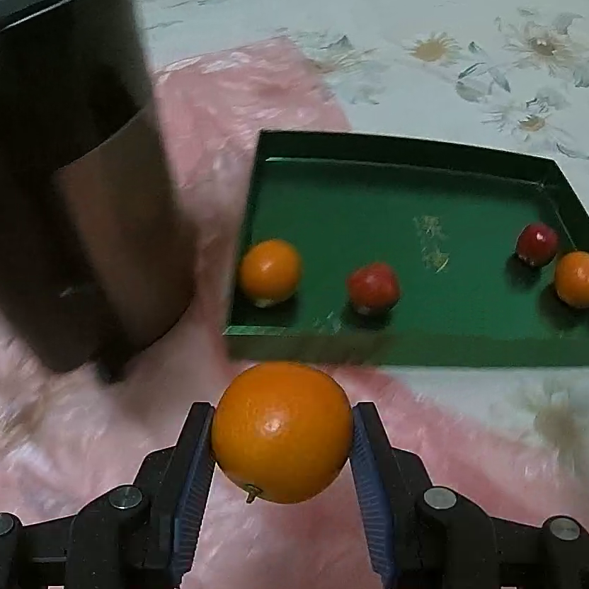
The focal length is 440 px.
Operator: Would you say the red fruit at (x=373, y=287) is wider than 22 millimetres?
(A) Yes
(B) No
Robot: A
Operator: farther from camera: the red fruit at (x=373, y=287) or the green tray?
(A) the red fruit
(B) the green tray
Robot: B
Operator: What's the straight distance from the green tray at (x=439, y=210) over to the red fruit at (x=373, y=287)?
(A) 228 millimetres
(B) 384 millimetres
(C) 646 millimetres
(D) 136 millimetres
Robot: D
